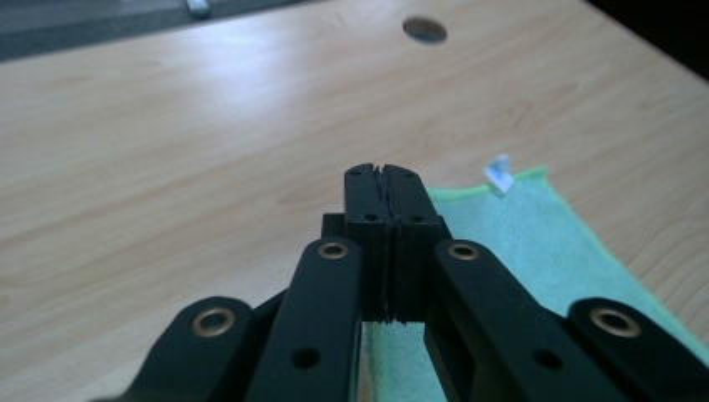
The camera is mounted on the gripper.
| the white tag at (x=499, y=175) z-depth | 28 cm |
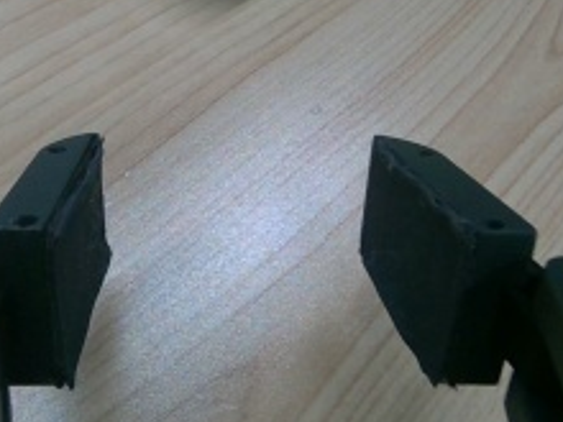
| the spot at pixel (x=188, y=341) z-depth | 12 cm |
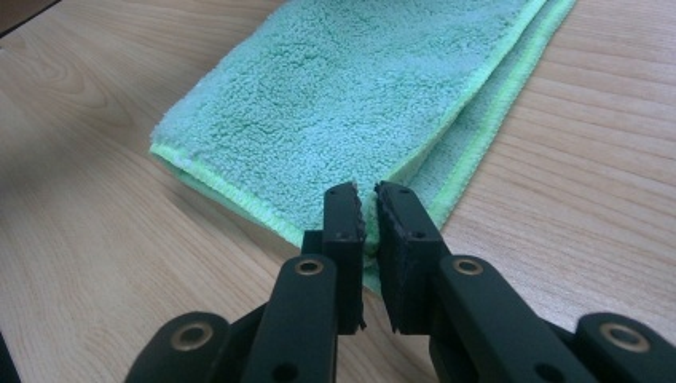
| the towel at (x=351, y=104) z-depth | 14 cm |
